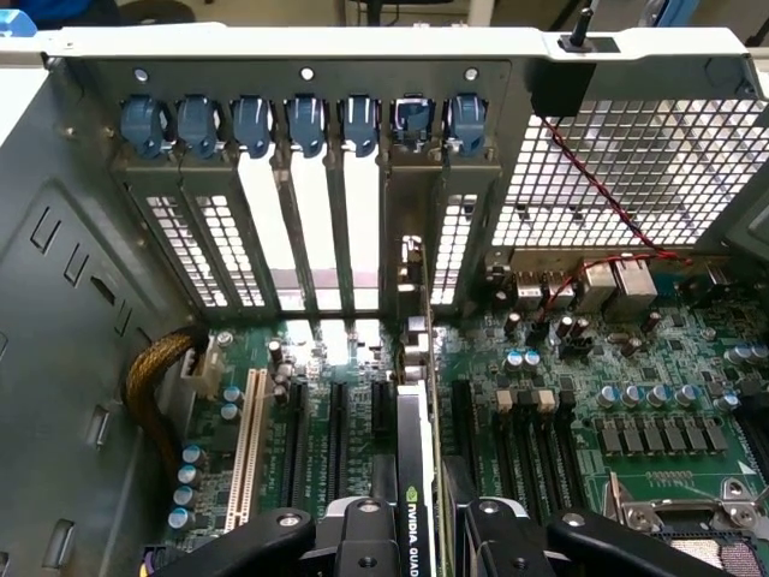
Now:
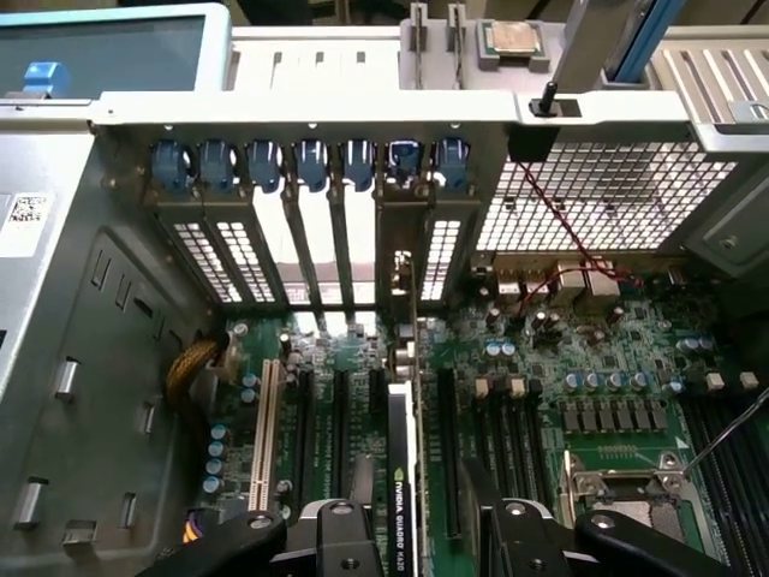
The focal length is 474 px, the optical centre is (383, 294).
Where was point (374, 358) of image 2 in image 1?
[377, 370]
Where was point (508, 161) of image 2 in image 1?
[531, 124]
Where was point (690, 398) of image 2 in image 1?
[749, 414]
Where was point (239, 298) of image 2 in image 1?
[224, 302]
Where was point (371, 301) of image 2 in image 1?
[374, 306]
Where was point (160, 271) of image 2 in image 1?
[128, 253]
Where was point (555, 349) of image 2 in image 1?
[585, 359]
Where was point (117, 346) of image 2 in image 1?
[62, 328]
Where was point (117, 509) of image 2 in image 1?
[44, 539]
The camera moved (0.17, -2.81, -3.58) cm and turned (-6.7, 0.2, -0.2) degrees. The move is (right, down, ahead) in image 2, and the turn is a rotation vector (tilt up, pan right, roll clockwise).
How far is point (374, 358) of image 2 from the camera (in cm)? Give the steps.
In image 1: (377, 370)
Lens distortion: small
Corrected for the turn = (377, 370) rotated by (6.7, -0.2, 0.2) degrees = (375, 314)
Shift in y = 314 - 358 = -44 px
Pixels from centre = 314 - 294 = 20 px
Depth = (focal length · move down - pixels from centre · move ahead) / shift = (474 · (-2.81) - 20 · (-3.58)) / (-44) = (-1331.94 - (-71.6)) / (-44) = -1260.34 / (-44) = 28.6 cm
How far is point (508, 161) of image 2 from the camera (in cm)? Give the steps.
In image 1: (531, 124)
Lens distortion: small
Corrected for the turn = (531, 124) rotated by (6.7, -0.2, 0.2) degrees = (537, 59)
Shift in y = 59 - 161 = -102 px
Pixels from centre = 59 - 294 = -235 px
Depth = (focal length · move down - pixels from centre · move ahead) / shift = (474 · (-2.81) - (-235) · (-3.58)) / (-102) = (-1331.94 - 841.3) / (-102) = -2173.24 / (-102) = 21.3 cm
